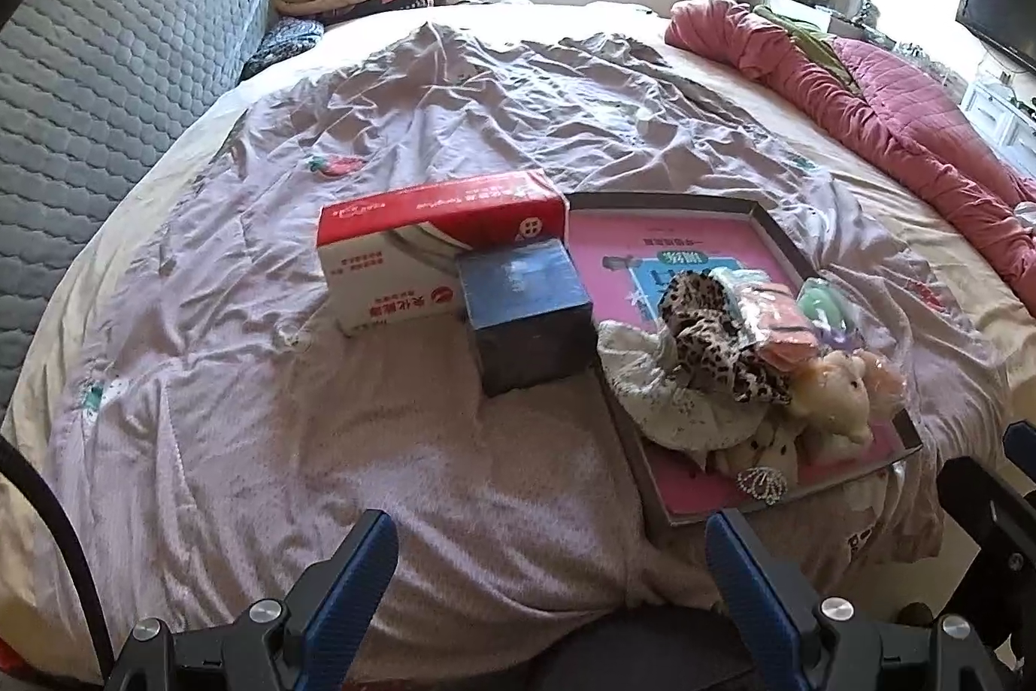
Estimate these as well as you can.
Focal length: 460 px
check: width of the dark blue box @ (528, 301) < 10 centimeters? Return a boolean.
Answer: true
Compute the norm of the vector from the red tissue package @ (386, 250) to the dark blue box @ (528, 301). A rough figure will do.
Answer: 10 centimeters
